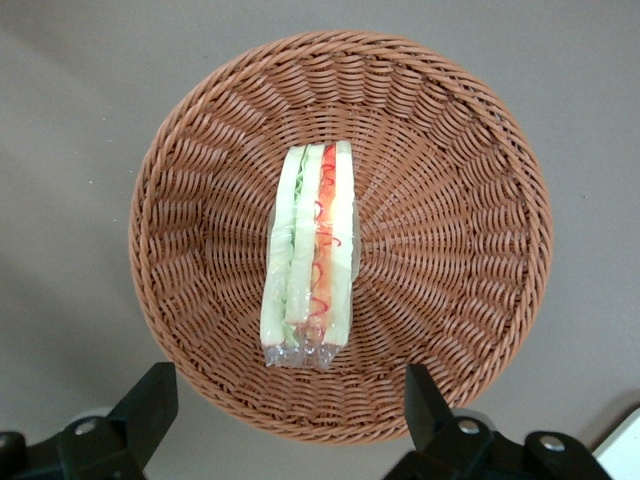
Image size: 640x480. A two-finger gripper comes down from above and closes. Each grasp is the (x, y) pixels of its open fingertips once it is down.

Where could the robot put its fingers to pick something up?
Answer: [[233, 297], [384, 299]]

